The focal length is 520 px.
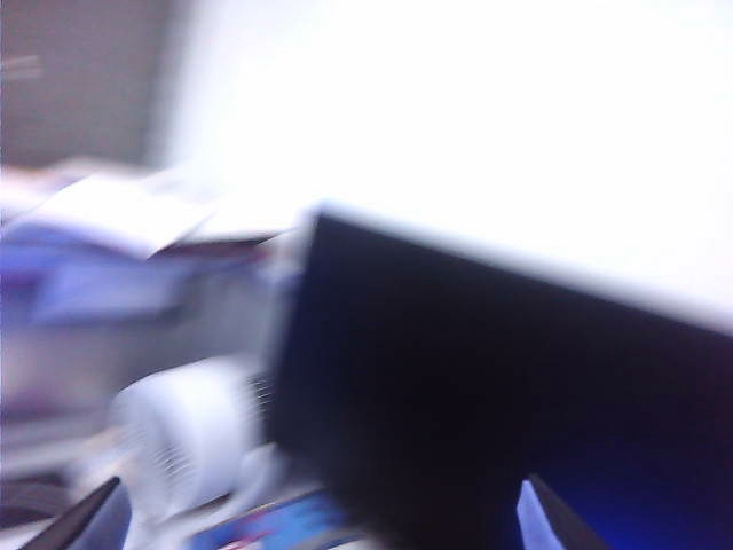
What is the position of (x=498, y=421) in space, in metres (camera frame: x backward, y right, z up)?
(-0.465, 0.112, -0.131)

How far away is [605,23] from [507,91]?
0.354ft

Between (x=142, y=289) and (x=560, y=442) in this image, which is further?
(x=142, y=289)

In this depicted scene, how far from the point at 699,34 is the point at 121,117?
3.013ft

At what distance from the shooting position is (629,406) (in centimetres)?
39.6

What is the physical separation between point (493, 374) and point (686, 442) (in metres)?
0.152

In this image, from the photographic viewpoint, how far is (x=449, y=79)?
2.006 ft

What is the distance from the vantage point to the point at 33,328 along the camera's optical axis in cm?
76.5

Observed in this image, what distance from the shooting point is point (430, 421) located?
51.4 cm

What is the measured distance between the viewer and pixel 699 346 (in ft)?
1.215

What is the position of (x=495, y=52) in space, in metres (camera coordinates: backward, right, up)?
(-0.571, 0.133, 0.241)

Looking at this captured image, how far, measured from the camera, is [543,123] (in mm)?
535

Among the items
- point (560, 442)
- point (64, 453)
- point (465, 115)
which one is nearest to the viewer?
point (560, 442)

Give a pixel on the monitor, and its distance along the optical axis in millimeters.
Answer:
(493, 391), 467 millimeters

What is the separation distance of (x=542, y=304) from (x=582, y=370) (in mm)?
60

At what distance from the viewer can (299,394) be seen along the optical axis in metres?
0.637

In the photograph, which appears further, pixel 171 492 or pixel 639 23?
pixel 171 492

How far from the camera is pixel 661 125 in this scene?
1.507 feet
